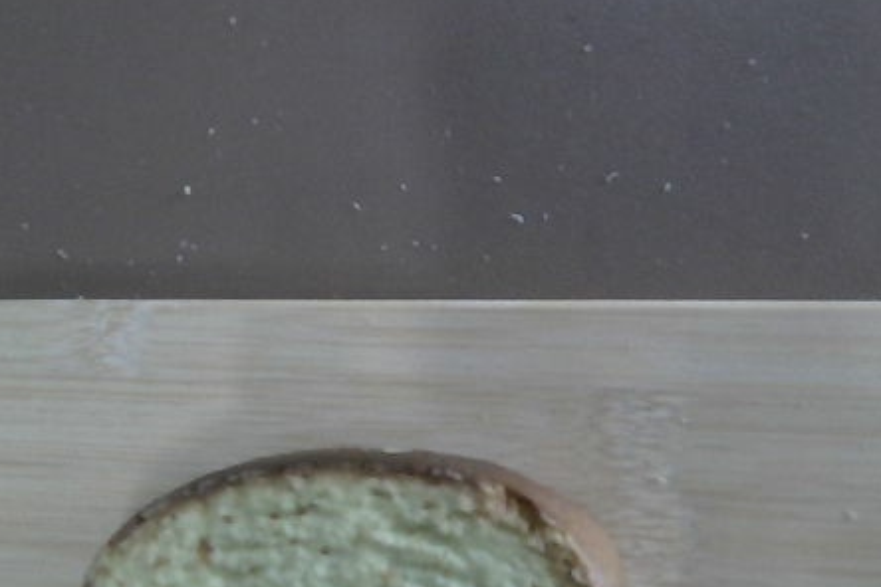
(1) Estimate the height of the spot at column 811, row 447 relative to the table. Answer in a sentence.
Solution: Relative to the table, the height of the spot at column 811, row 447 is 16 mm.
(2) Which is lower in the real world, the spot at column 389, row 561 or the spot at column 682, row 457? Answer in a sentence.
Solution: The one that's lower is the spot at column 682, row 457.
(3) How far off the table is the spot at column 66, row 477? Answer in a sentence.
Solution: Measured up from the table, the spot at column 66, row 477 is at 17 mm.
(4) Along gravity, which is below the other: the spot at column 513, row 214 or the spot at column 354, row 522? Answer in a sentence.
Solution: Of the spot at column 513, row 214 and the spot at column 354, row 522, the spot at column 513, row 214 is lower.
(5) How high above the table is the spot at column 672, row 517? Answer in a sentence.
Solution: The spot at column 672, row 517 is 16 mm above the table.
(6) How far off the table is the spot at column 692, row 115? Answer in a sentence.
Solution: Measured up from the table, the spot at column 692, row 115 is at 0 mm.
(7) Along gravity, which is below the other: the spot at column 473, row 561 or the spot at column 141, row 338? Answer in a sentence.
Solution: Of the spot at column 473, row 561 and the spot at column 141, row 338, the spot at column 141, row 338 is lower.
